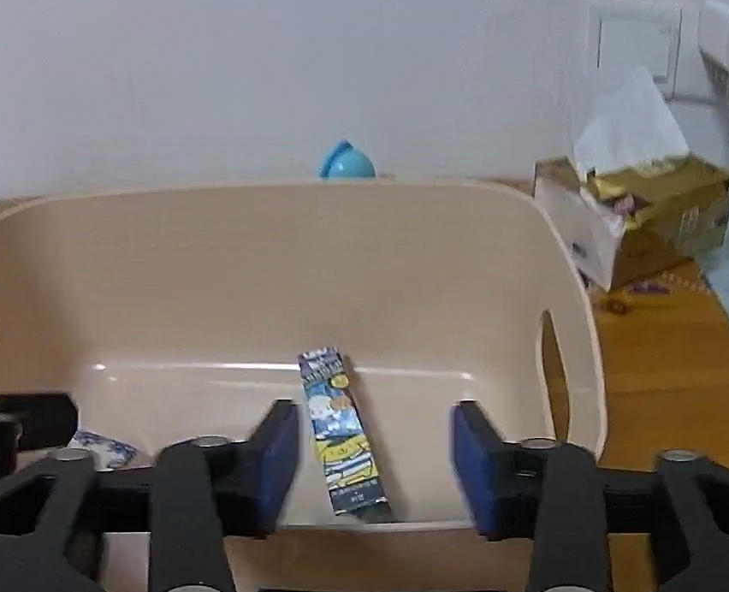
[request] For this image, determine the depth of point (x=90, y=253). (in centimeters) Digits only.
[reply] 34.6
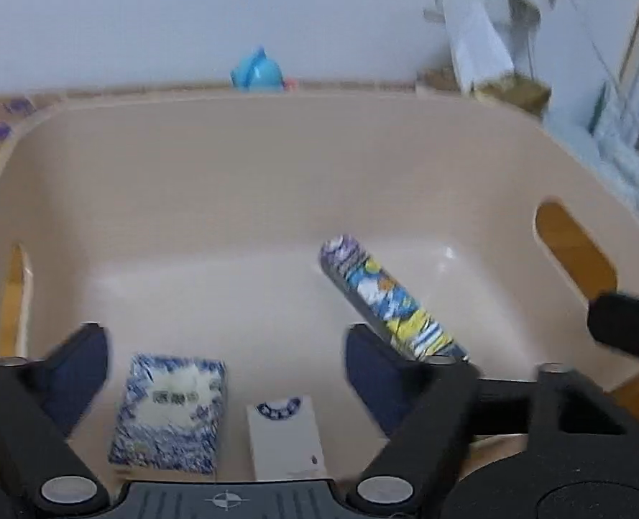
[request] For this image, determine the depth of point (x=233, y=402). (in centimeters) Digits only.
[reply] 26.7
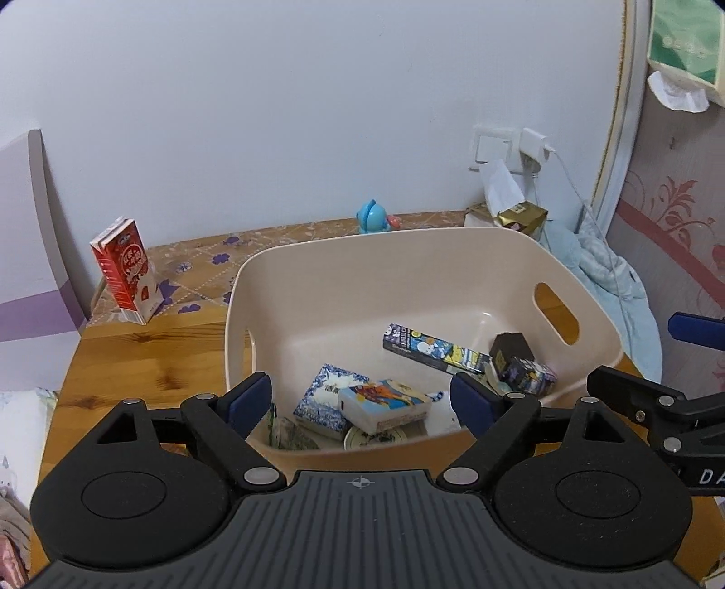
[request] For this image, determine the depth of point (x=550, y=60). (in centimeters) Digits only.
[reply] 45.0
